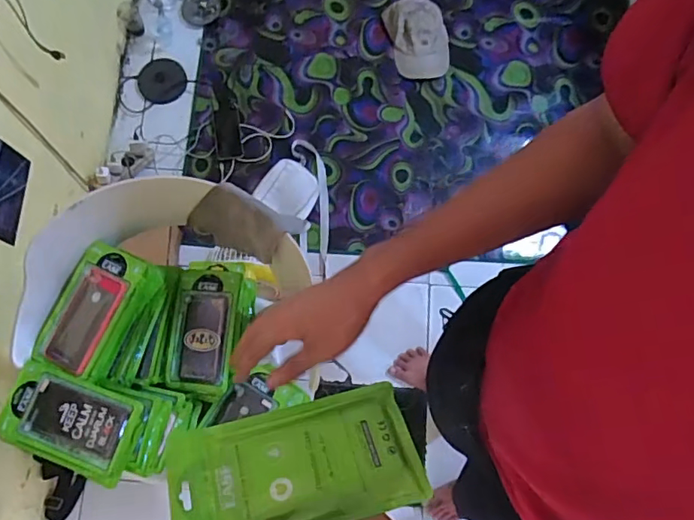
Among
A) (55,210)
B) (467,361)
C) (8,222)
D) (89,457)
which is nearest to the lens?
(467,361)

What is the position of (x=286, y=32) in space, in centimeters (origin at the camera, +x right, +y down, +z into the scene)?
(-19.5, -71.9, 169.6)

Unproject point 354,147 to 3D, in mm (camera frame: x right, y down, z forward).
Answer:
(19, -331, 1577)

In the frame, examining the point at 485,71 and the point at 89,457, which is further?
the point at 485,71

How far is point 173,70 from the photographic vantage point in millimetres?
1628

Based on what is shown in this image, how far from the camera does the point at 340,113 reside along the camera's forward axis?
1.621m

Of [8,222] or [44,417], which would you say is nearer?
[44,417]

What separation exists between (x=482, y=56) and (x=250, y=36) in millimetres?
730

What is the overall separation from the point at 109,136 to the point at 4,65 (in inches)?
16.08

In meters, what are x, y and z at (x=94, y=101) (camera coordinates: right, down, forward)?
(-0.736, -0.460, 1.507)

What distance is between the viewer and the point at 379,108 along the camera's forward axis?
161.5cm

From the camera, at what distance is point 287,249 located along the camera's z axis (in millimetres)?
772

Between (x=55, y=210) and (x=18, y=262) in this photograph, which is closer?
(x=18, y=262)

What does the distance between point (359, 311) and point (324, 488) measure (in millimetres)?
149

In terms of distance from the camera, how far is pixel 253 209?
0.765 metres

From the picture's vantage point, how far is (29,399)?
2.481 ft

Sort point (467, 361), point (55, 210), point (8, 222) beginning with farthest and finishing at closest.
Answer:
point (55, 210)
point (8, 222)
point (467, 361)

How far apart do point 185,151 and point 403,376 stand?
2.975 feet

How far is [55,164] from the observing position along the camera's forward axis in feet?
4.160

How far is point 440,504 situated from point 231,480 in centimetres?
99.9

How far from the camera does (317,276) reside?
1469 millimetres

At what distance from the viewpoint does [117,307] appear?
784 mm

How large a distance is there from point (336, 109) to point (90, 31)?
750 millimetres
